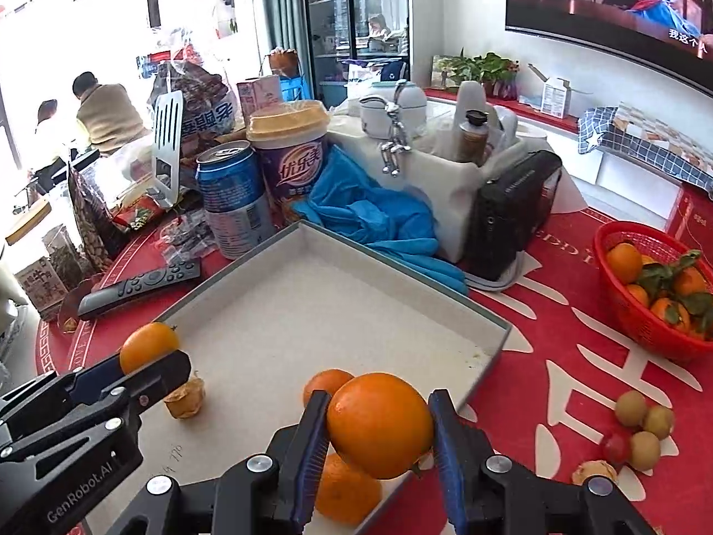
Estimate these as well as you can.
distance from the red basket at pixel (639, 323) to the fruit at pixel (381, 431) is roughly 23.3 cm
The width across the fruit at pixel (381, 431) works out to 3.3 cm.
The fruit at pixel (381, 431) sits 9.4 cm from the camera.
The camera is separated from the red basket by 20.9 cm.
